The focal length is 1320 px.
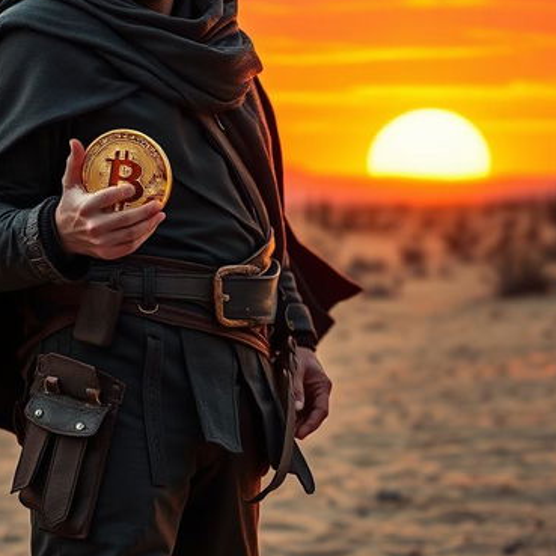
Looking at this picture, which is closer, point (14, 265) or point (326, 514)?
point (14, 265)

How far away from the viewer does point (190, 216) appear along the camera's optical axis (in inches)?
123

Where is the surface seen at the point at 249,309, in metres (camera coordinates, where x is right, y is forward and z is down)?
(-0.07, 3.18, 0.08)

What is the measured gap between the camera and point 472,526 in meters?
7.23

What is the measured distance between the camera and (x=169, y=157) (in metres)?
3.08

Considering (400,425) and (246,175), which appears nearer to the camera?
(246,175)

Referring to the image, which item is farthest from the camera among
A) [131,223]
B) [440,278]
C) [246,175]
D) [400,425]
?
[440,278]

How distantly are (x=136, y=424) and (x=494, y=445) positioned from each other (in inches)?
262

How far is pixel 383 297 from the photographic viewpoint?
774 inches

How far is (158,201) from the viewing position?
2.80 meters

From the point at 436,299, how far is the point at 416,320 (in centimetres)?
253

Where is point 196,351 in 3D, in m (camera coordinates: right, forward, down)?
(-0.19, 3.10, 0.17)

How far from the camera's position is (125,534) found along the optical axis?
2.96m

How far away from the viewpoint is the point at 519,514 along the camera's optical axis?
293 inches

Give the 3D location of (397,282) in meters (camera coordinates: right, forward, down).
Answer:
(1.91, 21.23, 0.07)

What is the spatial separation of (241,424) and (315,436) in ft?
22.5

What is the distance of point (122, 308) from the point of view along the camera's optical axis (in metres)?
3.05

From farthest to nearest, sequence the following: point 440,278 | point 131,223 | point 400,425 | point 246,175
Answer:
point 440,278 → point 400,425 → point 246,175 → point 131,223

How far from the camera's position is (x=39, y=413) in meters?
3.04

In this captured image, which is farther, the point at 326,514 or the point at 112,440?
the point at 326,514

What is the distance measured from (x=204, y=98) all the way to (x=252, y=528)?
43.0 inches

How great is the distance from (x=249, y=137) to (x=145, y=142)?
0.58 metres

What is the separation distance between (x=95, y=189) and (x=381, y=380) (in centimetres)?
983
